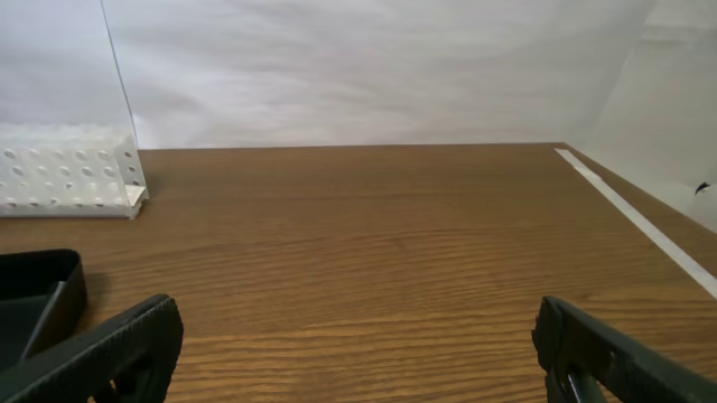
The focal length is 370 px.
Input: I want to know the distance between the gripper fingertips and the white rack located at column 71, row 168. Measure in cm. No need to be exact. Leave out the unit.
Output: 43
